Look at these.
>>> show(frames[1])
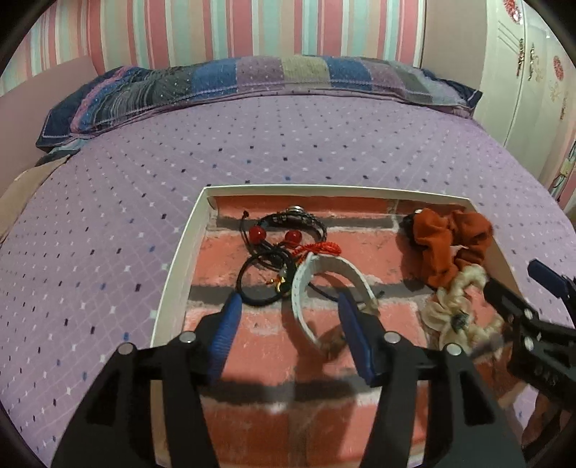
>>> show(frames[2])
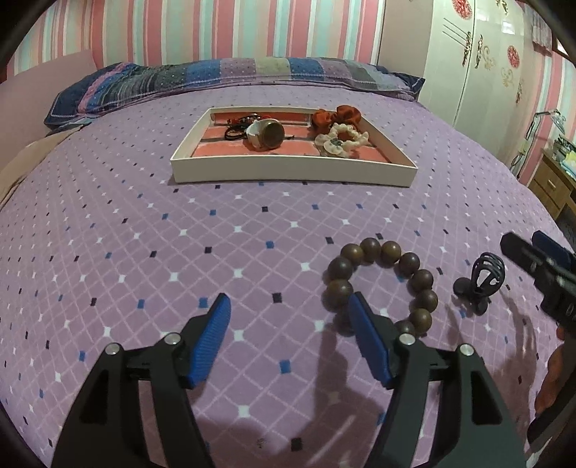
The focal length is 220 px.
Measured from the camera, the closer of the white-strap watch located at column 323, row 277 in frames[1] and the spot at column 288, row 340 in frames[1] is the spot at column 288, row 340 in frames[1].
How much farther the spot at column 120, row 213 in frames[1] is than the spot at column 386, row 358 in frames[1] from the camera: 19.0 centimetres.
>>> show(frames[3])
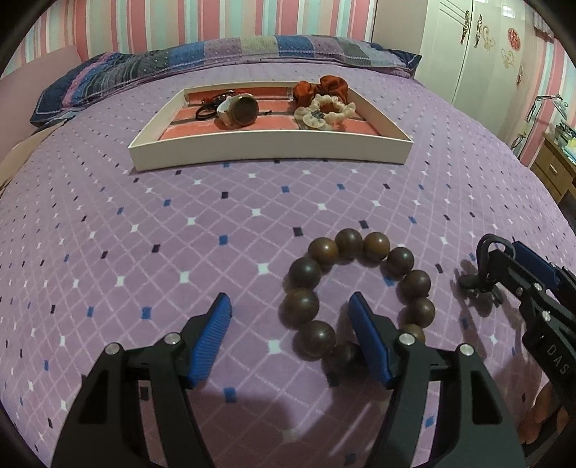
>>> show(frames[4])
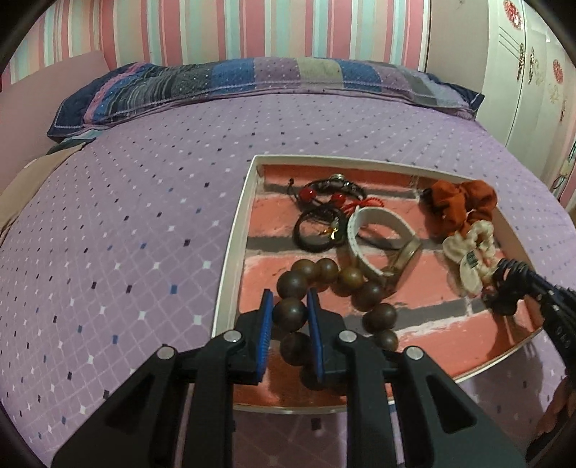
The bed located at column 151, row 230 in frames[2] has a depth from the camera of 19.0 centimetres.
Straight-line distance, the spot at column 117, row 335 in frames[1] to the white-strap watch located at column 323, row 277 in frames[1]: 19.7 centimetres.
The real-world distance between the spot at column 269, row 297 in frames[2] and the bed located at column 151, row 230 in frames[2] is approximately 13.6 centimetres.
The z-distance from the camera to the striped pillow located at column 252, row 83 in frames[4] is 64.3 centimetres.
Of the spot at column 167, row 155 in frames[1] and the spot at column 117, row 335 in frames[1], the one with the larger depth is the spot at column 167, row 155 in frames[1].
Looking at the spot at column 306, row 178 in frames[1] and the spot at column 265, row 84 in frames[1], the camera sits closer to the spot at column 306, row 178 in frames[1].
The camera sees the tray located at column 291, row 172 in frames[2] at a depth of 25.7 centimetres.
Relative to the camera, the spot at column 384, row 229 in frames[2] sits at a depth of 21.6 centimetres.
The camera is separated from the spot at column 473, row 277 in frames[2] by 14.0 centimetres.
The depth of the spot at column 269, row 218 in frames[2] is 21.3 centimetres.
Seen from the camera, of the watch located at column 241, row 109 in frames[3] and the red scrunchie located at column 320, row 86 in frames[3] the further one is the red scrunchie.
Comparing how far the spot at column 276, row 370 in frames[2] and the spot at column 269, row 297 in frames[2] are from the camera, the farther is the spot at column 269, row 297 in frames[2].
